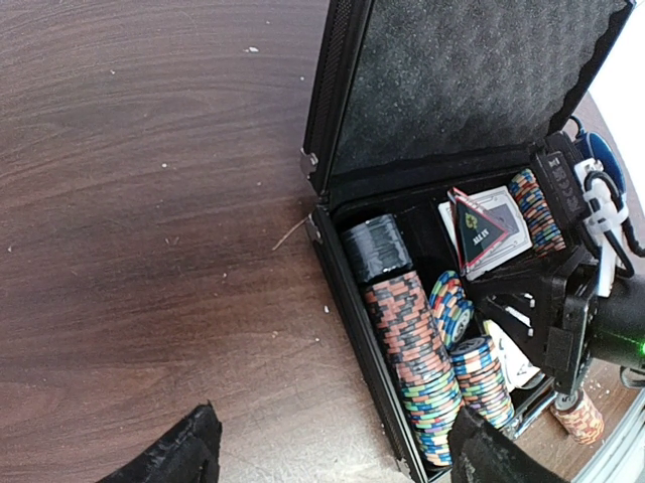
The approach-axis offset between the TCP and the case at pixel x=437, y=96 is 161 mm.
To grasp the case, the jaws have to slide right.
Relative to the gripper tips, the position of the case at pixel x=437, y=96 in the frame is higher.
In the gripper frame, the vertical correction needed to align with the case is 97 mm up.
